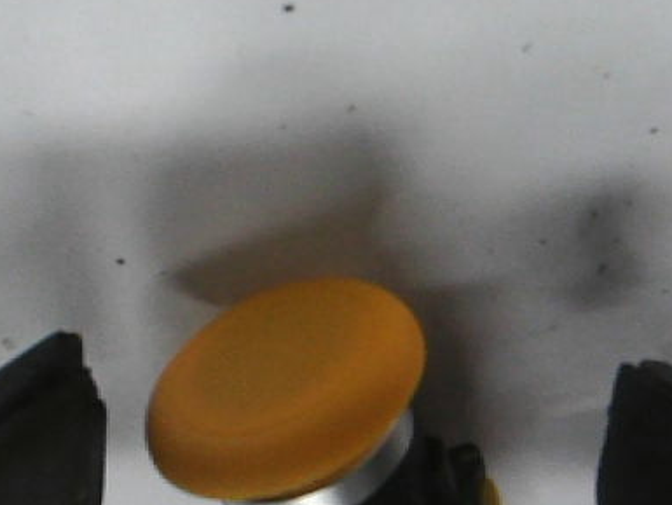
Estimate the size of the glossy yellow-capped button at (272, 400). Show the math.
Real size ≈ 3.7 cm
Edges: (164, 473), (408, 310)
Size in the image = √((408 − 164)² + (473 − 310)²) = 293 px
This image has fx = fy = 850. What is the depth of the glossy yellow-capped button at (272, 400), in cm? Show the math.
Distance from the camera = focal length × real size / size in the image = 850 × 3.7 / 293 = 10.7 cm
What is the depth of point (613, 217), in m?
0.129
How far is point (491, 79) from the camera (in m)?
0.120
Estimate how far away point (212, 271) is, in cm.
12.9
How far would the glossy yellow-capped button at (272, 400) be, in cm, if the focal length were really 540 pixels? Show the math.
Distance from the camera = focal length × real size / size in the image = 540 × 3.7 / 293 = 6.8 cm
